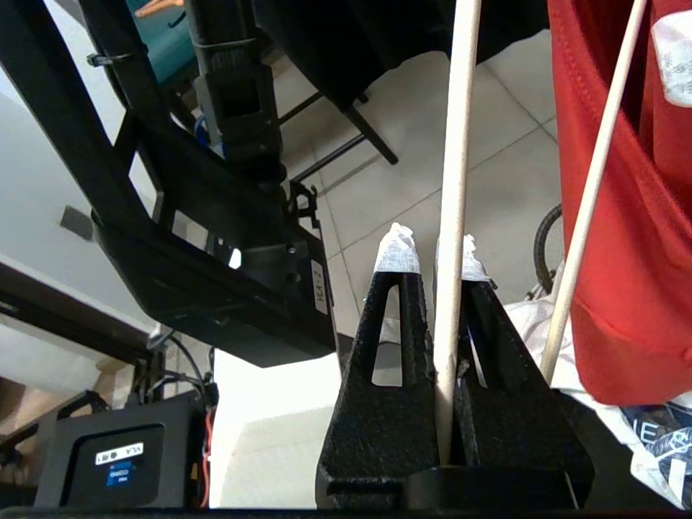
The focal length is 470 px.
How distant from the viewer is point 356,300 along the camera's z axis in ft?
4.177

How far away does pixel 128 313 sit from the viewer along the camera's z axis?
1.430 meters

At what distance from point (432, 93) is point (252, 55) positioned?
1.078 meters

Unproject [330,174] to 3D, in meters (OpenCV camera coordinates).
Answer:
(-0.048, -0.289, 1.594)

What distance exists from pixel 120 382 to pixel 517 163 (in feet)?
4.286

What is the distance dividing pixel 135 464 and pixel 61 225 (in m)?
1.134

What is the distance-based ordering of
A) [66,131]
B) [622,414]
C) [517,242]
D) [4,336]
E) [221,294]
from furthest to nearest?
[4,336] → [517,242] → [622,414] → [221,294] → [66,131]

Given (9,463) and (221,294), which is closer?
(221,294)

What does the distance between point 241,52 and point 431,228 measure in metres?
0.804

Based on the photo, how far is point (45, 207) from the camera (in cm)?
135.7

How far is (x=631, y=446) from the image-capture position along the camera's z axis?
1.448 feet

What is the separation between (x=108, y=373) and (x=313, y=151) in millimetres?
969

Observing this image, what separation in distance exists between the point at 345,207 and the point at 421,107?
0.400 m

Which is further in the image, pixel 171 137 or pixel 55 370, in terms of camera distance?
pixel 55 370

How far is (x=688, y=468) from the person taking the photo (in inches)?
15.10

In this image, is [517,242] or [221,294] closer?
[221,294]

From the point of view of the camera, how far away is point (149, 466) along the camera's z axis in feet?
1.487

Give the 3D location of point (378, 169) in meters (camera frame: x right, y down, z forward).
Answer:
(0.103, -0.282, 1.456)

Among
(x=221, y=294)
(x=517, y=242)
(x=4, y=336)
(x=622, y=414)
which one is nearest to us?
(x=221, y=294)

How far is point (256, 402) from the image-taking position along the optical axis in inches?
10.99

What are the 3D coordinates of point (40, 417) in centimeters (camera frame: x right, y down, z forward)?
(-92.3, 48.1, 149.3)

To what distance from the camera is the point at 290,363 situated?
283mm

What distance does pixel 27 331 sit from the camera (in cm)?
131.7
